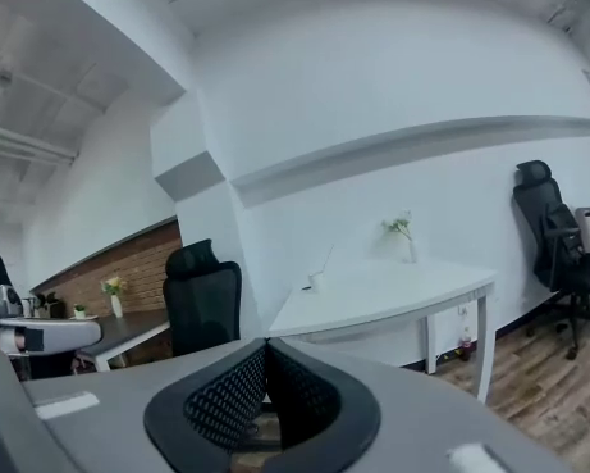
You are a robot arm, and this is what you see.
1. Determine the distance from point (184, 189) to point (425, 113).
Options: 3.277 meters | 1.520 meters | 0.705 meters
1.520 meters
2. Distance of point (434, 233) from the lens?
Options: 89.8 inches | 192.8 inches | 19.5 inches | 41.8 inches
41.8 inches
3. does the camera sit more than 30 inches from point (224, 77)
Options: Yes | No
Yes
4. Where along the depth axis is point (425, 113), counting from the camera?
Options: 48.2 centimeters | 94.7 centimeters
94.7 centimeters
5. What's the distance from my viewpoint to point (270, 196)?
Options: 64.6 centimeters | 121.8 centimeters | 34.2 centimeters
121.8 centimeters
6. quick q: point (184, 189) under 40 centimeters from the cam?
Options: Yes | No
No
